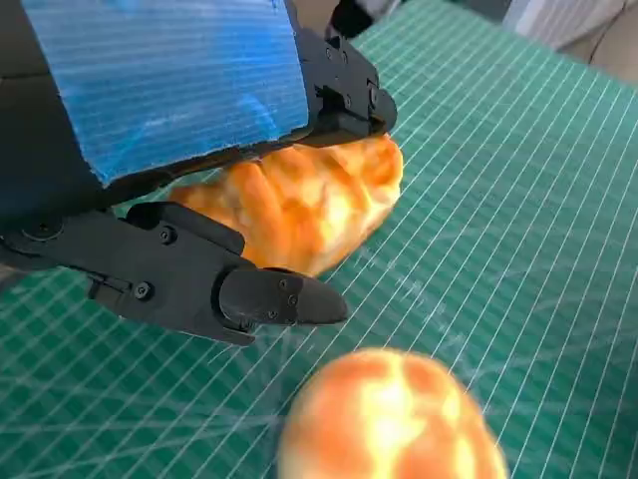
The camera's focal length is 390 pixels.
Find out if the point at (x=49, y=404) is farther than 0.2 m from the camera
No
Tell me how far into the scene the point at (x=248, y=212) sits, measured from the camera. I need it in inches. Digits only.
5.7
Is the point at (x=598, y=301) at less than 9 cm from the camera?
No
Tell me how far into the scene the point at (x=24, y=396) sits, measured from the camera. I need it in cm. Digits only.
15.0
